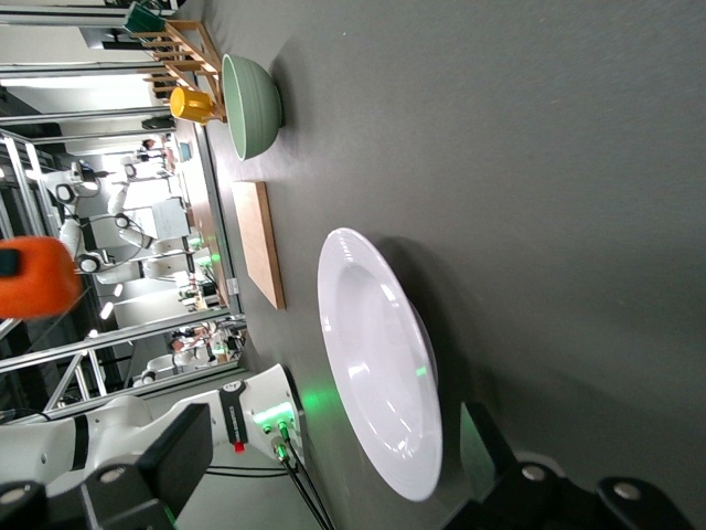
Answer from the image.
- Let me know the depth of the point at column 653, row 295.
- Looks like 15.8cm.
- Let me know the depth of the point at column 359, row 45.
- Looks like 32.6cm.
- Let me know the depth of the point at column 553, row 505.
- Looks like 9.5cm.
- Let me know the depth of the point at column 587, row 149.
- Looks like 17.1cm.
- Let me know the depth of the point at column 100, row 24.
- Looks like 123.9cm.
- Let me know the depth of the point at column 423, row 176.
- Looks like 28.2cm.
